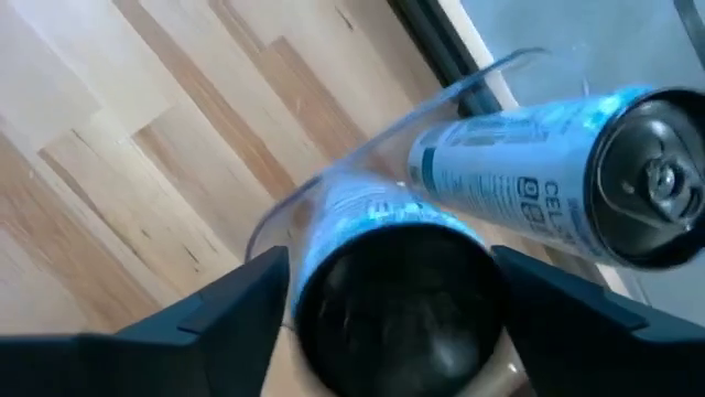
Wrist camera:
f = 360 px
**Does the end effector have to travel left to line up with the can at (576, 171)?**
No

